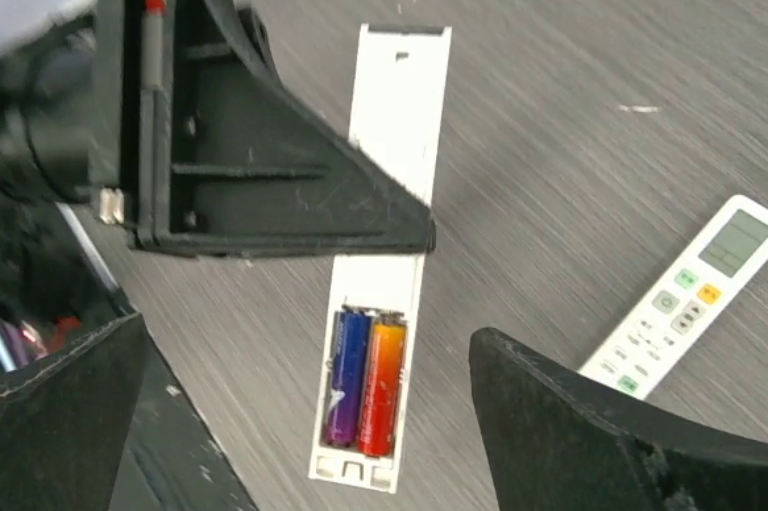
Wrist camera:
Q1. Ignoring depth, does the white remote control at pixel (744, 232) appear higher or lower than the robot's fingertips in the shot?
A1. Higher.

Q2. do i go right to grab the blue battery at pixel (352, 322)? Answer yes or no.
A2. Yes.

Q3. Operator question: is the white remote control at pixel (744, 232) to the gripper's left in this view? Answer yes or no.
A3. No.

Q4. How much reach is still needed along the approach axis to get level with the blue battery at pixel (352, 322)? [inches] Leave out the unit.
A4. 0.9

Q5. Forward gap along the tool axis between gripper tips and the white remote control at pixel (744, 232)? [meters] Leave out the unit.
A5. 0.143

